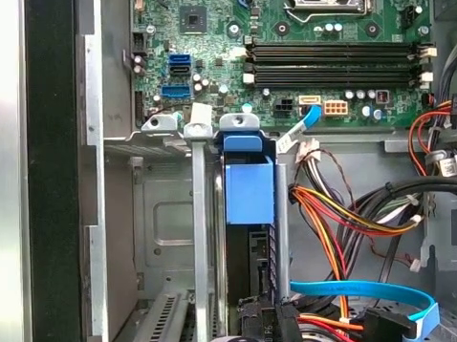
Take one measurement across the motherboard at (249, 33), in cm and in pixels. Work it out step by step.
Actual span ≈ 24.6 cm
Edge pixels: (133, 33), (429, 33)
Span in pixels = 429 - 133 = 296 px
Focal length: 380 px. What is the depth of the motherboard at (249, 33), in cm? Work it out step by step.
Depth = focal length * actual span / span in pixels = 380 * 24.6 / 296 = 31.6 cm
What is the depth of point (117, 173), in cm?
27.0
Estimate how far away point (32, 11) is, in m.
0.145
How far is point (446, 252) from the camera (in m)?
0.275
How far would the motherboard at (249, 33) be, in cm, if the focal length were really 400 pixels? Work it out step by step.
Depth = focal length * actual span / span in pixels = 400 * 24.6 / 296 = 33.2 cm
